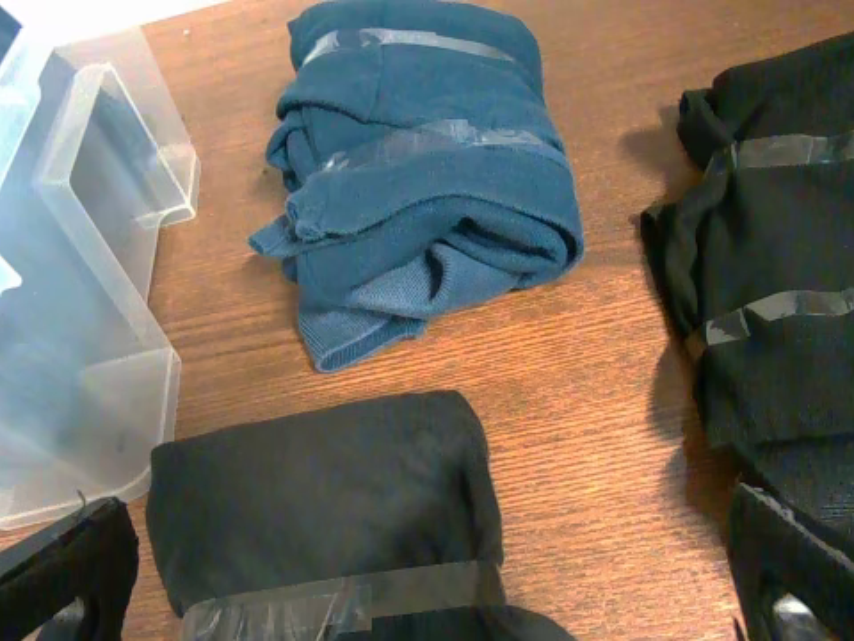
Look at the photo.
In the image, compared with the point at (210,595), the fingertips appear higher.
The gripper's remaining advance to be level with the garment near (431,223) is 146 millimetres.
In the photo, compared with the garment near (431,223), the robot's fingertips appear lower.
